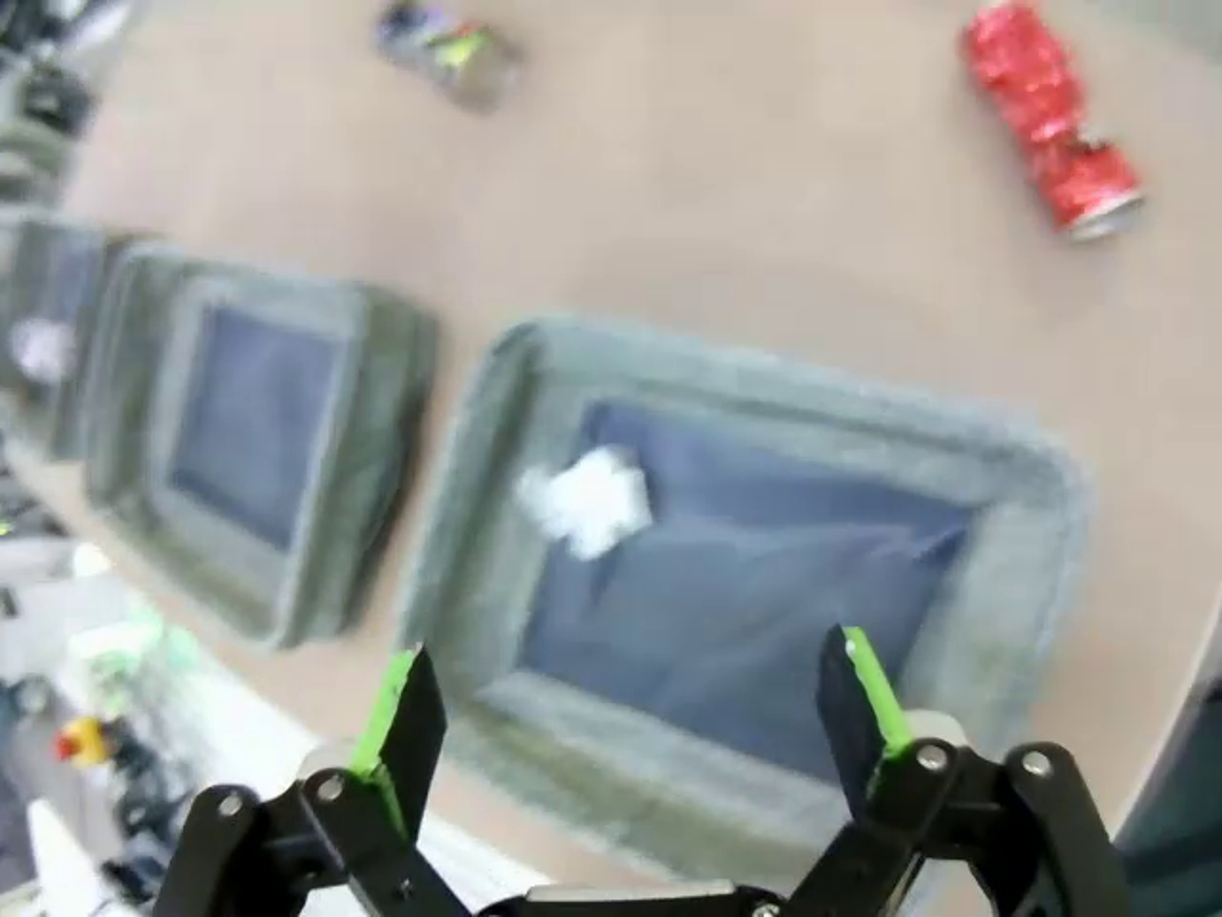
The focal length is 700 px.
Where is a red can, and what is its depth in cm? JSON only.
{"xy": [1049, 117], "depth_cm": 25.3}
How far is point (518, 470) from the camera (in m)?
0.38
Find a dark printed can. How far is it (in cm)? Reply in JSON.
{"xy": [447, 46], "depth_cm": 36.9}
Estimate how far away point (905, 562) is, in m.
0.32
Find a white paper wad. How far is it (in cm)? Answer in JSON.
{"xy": [590, 501], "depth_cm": 34.3}
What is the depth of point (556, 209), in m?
0.39
